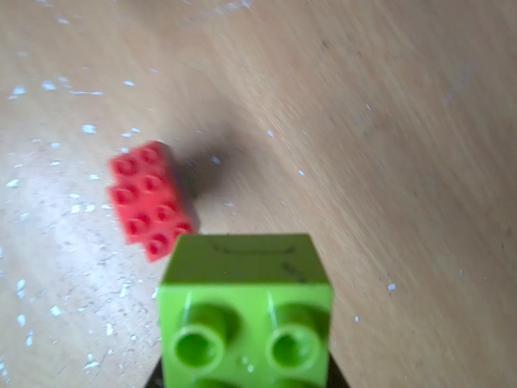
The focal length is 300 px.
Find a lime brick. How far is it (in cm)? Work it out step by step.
Position in the image: (246, 291)
Opposite edges: (161, 334), (328, 334)
Size in pixels = 328 - 161 = 167 px
Actual size ≈ 3.3 cm
Depth = focal length × actual size / size in pixels = 300 × 3.3 / 167 = 5.9 cm
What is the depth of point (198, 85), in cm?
27.8
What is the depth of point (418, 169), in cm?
29.4
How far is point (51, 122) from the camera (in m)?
0.268
